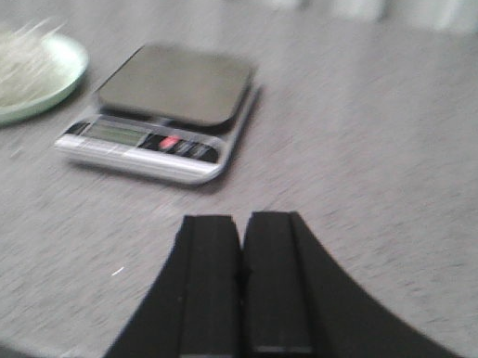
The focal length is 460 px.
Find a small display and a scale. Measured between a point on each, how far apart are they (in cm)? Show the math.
Small display: at (100, 131), depth: about 40.8 cm
Scale: at (166, 119), depth: about 41.2 cm
Offset in the image plane: about 5.9 cm
Depth offset = 41.2 - 40.8 = 0.4 cm
Distance = sqrt(offset in the image plane^2 + depth offset^2) = sqrt(5.9^2 + 0.4^2) = 5.9 cm
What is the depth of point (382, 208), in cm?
37.9
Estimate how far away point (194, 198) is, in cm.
37.5
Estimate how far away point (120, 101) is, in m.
0.43
